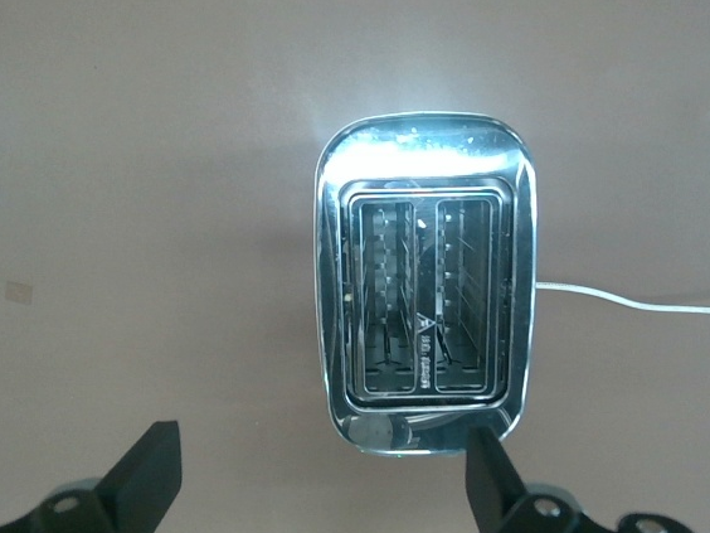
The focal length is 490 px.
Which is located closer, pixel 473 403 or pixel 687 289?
pixel 473 403

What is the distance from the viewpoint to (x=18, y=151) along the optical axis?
0.514 metres

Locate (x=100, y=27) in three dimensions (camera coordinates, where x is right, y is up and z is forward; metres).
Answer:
(-0.257, 0.242, 0.487)

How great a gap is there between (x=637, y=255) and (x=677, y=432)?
21.9 centimetres

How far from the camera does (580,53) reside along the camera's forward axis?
0.477 meters

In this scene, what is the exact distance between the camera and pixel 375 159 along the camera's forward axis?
0.326m

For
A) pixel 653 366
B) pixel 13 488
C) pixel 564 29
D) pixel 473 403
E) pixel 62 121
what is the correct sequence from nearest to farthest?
pixel 473 403, pixel 564 29, pixel 62 121, pixel 653 366, pixel 13 488

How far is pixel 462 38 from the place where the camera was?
1.567ft

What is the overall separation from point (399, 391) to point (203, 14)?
408 mm

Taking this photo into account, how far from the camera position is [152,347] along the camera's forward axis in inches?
21.81

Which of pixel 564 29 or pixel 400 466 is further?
pixel 400 466

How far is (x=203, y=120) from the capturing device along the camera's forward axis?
0.502m

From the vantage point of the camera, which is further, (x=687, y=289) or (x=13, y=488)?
(x=13, y=488)

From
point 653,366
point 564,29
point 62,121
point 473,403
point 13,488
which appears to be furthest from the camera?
point 13,488

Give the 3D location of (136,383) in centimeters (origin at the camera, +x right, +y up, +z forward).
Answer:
(-25.2, -13.5, 56.4)

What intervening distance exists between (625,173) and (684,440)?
0.319 metres

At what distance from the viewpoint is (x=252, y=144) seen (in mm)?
505

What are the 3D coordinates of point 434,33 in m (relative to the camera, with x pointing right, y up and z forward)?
(0.079, 0.232, 0.477)

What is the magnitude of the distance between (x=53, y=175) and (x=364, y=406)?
0.416 meters

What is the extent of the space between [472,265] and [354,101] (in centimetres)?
22.2

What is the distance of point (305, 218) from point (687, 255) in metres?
0.412

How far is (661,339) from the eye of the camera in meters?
0.533

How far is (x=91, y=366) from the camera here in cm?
56.1
